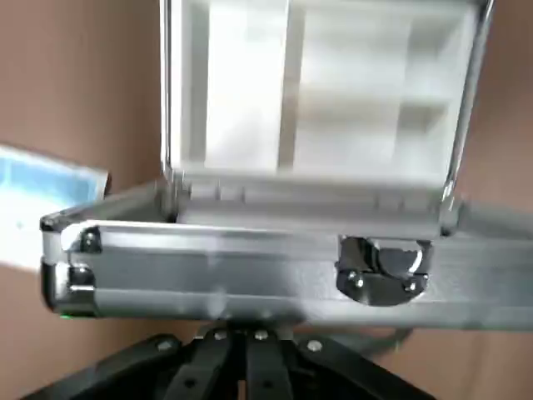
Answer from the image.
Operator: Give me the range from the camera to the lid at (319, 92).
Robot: I'd estimate 27.1 cm.
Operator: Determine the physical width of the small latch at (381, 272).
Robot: Close to 2.9 cm.
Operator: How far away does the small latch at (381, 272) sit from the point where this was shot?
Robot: It's roughly 10.1 cm from the lens.
